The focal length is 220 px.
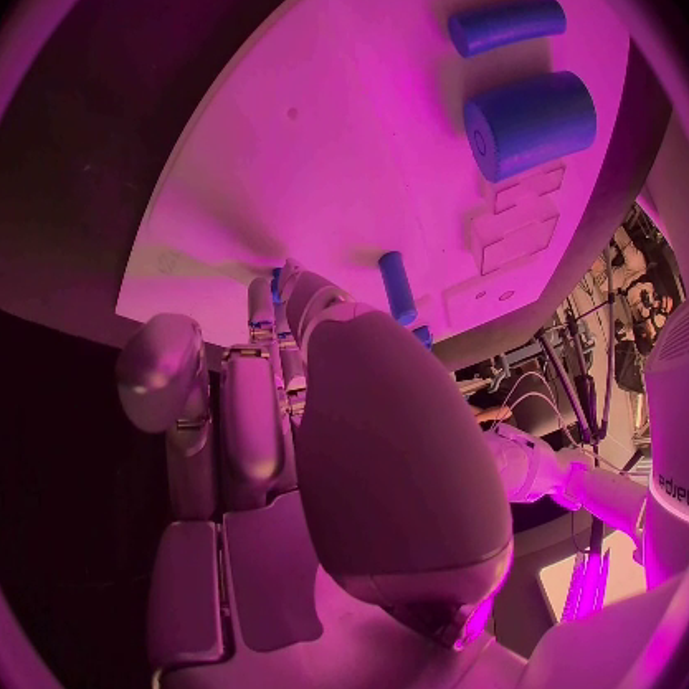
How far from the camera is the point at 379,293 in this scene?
19.8 cm

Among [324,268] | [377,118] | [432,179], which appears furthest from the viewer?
[324,268]

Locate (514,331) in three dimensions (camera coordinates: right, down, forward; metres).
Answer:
(0.399, -0.028, 0.438)

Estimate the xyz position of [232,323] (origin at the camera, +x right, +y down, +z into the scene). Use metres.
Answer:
(-0.103, -0.016, 0.189)

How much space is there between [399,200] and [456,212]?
0.148ft

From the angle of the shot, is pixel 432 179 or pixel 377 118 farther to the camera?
pixel 432 179

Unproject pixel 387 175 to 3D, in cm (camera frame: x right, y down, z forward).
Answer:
(2.3, -7.0, 10.3)

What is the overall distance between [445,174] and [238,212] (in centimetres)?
11.3

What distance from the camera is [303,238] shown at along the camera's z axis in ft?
0.42

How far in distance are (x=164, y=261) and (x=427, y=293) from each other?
0.22 metres

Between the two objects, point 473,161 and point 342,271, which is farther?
point 342,271

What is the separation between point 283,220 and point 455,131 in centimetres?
9.7

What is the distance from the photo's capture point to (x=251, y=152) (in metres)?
0.08

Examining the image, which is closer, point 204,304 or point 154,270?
point 154,270

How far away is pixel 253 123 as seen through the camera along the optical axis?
68 millimetres

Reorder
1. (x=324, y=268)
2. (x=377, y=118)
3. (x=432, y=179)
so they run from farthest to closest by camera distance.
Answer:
(x=324, y=268), (x=432, y=179), (x=377, y=118)

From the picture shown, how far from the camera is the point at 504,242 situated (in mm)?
130

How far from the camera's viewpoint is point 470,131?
0.252ft

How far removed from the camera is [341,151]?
0.09 metres

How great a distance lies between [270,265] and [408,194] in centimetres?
9.3

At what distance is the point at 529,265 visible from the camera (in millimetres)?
186

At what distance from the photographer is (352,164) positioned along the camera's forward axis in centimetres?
9.5

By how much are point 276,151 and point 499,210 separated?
0.430ft
